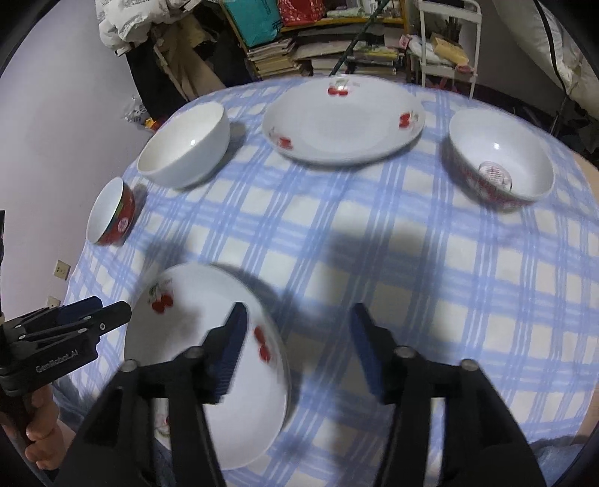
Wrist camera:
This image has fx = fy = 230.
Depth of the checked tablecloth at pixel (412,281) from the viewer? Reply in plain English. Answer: Maybe 15.8 cm.
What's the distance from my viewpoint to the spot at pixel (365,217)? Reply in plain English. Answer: The spot at pixel (365,217) sits about 18.5 cm away.
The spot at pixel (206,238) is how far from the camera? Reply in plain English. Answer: Maybe 22.2 cm.
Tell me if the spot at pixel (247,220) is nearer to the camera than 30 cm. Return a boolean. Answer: True
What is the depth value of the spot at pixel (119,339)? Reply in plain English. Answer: I'd say 21.2 cm.
